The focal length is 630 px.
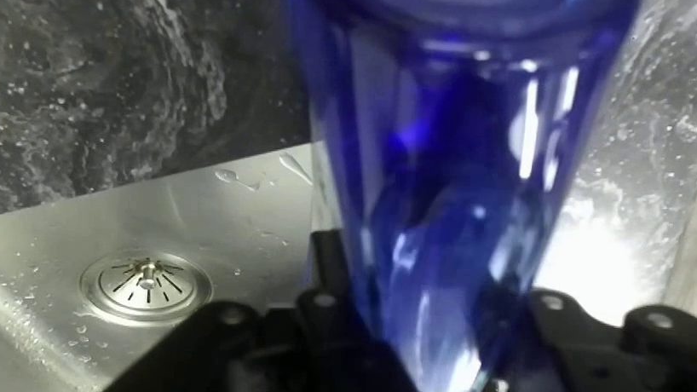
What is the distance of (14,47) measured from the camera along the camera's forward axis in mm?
193

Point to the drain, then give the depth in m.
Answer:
[147,287], 0.537 m

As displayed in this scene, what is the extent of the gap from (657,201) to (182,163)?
20.2 centimetres

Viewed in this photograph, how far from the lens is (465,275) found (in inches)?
5.68

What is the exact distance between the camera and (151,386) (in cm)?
9.6

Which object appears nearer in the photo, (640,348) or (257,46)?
(640,348)

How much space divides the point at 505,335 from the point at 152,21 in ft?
0.46

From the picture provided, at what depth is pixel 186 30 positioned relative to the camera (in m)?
0.20

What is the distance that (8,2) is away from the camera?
0.597 ft

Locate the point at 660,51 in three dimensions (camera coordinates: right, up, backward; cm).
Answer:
(10.5, 4.9, -22.2)

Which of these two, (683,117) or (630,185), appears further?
(630,185)

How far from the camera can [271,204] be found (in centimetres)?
46.4

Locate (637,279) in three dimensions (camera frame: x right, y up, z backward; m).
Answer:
(0.144, -0.042, -0.328)

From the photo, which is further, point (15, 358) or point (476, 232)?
point (15, 358)

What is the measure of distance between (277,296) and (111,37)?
15.48 inches

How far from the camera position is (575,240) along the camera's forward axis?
0.30m

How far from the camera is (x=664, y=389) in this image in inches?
4.89

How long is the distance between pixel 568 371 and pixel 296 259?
0.43m

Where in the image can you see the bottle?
(463, 100)
